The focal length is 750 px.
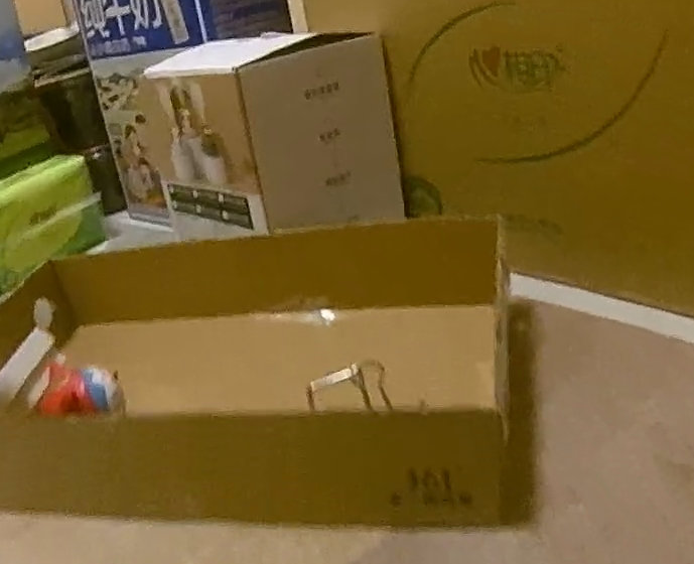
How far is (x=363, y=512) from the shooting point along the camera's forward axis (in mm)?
325

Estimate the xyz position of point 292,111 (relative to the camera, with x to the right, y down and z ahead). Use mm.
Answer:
(-35, -116, 501)

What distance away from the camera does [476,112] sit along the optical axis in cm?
51.5

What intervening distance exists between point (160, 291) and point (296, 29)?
0.312 metres

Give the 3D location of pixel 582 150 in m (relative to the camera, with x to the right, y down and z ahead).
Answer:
(0.151, -0.089, 0.468)

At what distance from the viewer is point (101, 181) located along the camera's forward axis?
827 millimetres

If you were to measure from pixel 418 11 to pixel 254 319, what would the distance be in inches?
9.85

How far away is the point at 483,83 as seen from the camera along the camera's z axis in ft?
1.637

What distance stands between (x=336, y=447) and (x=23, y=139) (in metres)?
0.581

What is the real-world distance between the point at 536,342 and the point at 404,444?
18.1 centimetres

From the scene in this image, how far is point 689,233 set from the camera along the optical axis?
1.435ft

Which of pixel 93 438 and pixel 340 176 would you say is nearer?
pixel 93 438

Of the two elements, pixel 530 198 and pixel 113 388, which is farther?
pixel 530 198

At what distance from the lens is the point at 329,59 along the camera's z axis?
1.681 ft

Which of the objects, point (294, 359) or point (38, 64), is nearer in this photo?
point (294, 359)

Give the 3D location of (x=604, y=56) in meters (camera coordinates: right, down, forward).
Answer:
(0.155, -0.143, 0.429)

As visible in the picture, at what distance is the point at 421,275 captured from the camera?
19.71 inches

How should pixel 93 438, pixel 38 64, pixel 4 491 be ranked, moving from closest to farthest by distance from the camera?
pixel 93 438 < pixel 4 491 < pixel 38 64

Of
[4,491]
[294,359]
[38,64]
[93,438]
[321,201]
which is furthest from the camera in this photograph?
[38,64]

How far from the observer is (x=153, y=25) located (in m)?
0.640

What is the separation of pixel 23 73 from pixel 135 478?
544 mm

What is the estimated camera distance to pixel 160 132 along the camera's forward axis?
1.821 feet

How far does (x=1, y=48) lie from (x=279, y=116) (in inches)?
15.17
